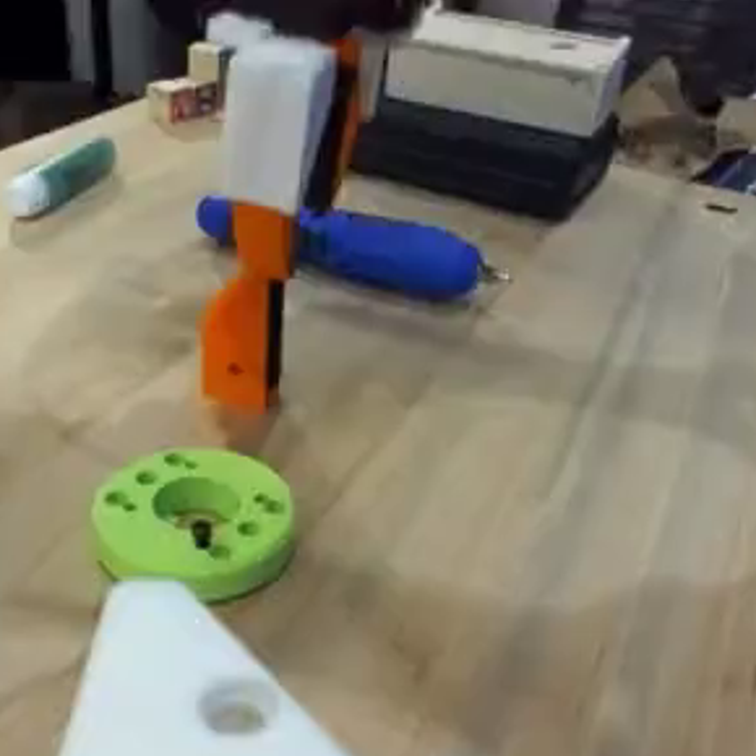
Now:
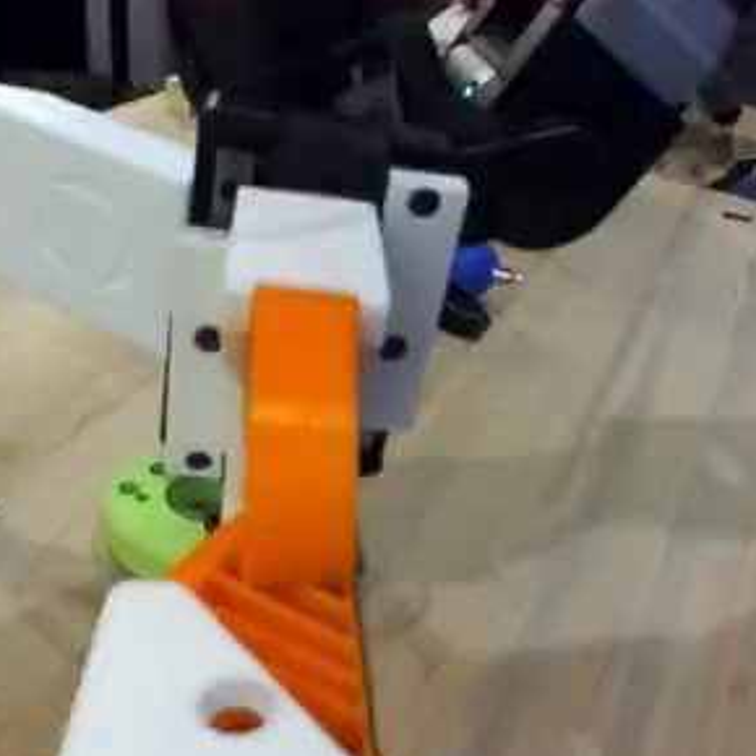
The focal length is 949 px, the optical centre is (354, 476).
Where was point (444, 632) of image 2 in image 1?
[436, 632]
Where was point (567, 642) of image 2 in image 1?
[559, 639]
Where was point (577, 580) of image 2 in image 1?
[568, 576]
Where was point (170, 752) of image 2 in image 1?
on the gripper
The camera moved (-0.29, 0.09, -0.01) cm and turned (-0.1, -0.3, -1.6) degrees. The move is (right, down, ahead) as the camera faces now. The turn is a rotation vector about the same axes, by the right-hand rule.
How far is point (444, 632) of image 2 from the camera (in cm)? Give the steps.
In image 1: (436, 632)
Lens distortion: small
Corrected for the turn = (436, 632) rotated by (0.1, 0.3, 1.6) degrees = (437, 633)
Shift in x = 437 - 444 = -7 px, too small to triangulate
Depth ≈ 39.5 cm
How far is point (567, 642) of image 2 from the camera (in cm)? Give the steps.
In image 1: (559, 639)
Lens distortion: small
Corrected for the turn = (559, 639) rotated by (0.1, 0.3, 1.6) degrees = (560, 643)
Shift in x = 560 - 567 = -7 px, too small to triangulate
Depth ≈ 39.8 cm
